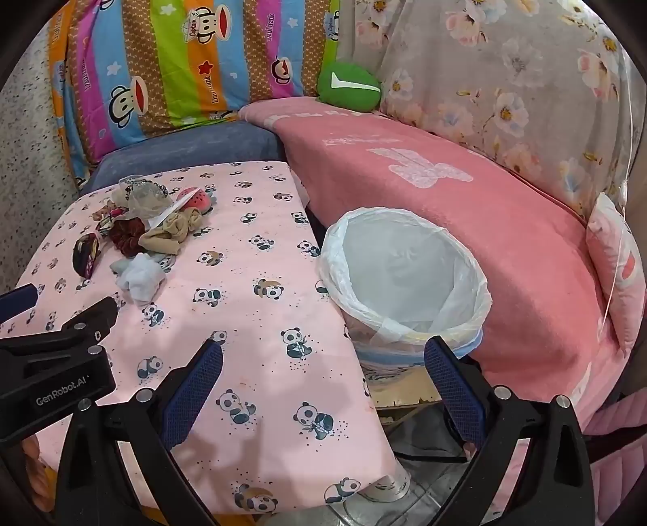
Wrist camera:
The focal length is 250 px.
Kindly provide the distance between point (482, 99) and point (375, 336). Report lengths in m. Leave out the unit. 1.044
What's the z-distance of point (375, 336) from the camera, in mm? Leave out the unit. 264
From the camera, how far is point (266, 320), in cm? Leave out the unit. 26.6
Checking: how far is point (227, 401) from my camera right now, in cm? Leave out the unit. 19.6
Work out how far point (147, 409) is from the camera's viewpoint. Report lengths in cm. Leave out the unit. 5.6
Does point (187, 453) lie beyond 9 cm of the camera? yes
